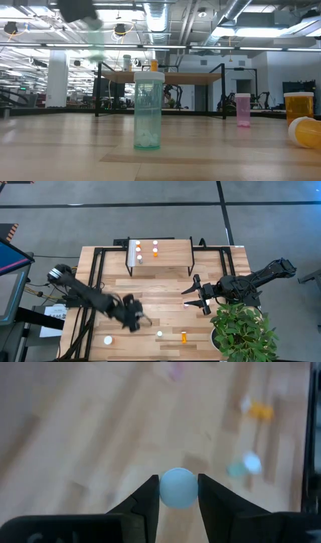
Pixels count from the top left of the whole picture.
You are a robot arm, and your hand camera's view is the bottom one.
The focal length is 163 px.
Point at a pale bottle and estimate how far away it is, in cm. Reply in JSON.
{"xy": [177, 487], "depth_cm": 10.0}
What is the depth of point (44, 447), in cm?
27.3
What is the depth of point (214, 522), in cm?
7.5
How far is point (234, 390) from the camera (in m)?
0.344
